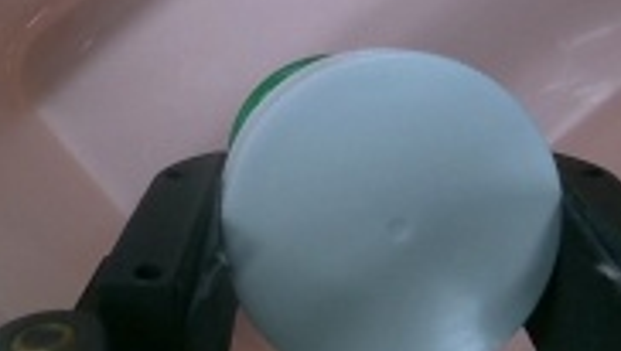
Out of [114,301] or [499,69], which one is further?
[499,69]

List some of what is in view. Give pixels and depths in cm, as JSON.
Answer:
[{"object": "grey-white round cap", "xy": [387, 219], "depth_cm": 8.4}]

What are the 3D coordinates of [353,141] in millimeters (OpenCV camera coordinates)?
(5, -4, 83)

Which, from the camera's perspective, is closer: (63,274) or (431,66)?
(431,66)

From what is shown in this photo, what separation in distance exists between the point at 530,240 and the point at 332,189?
0.079 ft

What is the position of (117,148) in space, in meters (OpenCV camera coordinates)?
(-0.067, -0.010, 0.257)

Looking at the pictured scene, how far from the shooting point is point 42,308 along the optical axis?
16.3 cm

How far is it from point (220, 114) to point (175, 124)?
16 mm

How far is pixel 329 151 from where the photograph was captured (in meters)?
0.08

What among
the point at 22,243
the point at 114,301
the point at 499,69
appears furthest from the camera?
the point at 499,69

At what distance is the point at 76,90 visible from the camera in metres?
0.25

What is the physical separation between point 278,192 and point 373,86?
1.6 cm

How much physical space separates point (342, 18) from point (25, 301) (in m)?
0.15

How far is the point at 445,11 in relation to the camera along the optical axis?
0.27m

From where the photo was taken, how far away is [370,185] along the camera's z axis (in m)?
0.08

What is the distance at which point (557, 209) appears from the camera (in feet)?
0.28

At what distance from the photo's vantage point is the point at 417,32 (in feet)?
0.87

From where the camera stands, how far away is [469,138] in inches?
3.30
